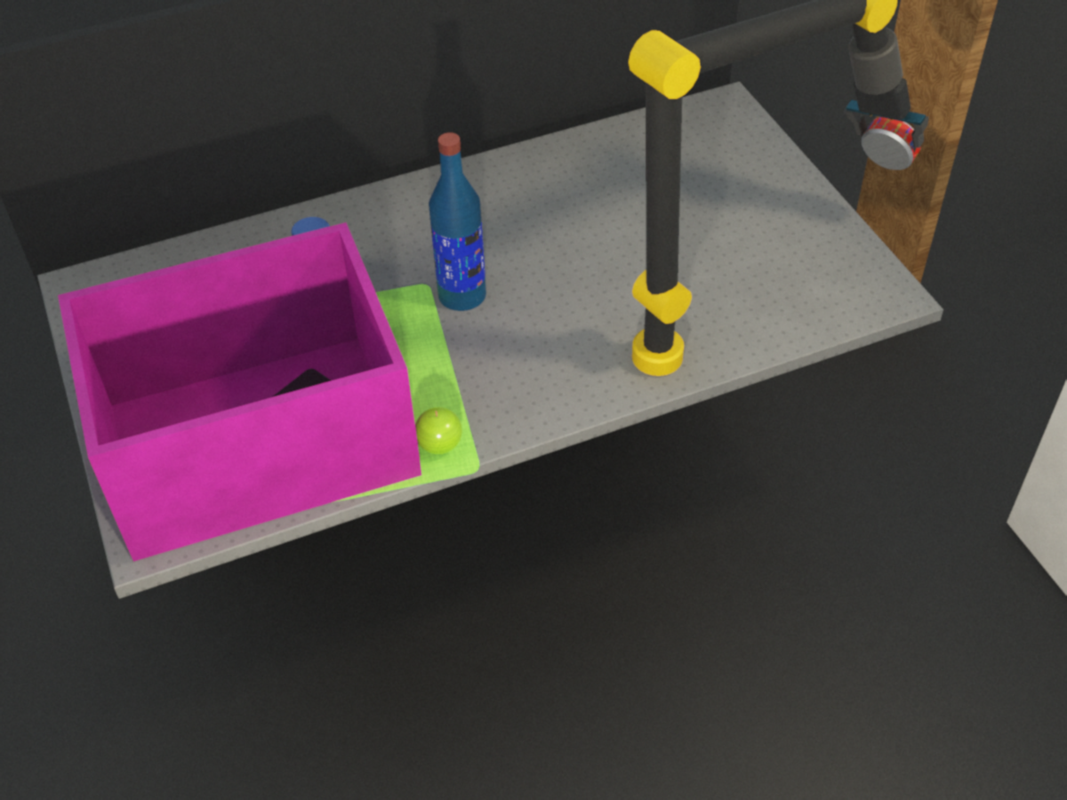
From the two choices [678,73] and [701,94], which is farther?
[701,94]

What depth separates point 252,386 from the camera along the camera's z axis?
6.407ft

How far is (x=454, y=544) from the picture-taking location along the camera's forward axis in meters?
2.506

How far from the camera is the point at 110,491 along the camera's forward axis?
1643 mm

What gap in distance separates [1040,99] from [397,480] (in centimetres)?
232.6

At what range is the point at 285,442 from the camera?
5.553 feet

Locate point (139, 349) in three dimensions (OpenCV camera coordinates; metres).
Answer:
(-0.559, -0.071, 1.876)

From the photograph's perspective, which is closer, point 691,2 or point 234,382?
point 234,382

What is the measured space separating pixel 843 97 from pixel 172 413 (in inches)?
84.45

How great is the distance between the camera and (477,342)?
2010mm

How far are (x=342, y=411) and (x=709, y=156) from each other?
0.928 metres

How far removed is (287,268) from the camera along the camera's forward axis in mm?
1865

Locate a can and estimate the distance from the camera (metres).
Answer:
[889,143], 1.997 metres

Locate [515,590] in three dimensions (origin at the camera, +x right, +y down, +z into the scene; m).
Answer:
(-0.034, 0.351, 2.434)

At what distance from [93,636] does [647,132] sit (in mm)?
1417

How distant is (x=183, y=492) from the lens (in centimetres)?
169.1

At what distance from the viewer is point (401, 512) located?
2558 millimetres

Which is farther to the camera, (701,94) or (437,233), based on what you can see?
(701,94)
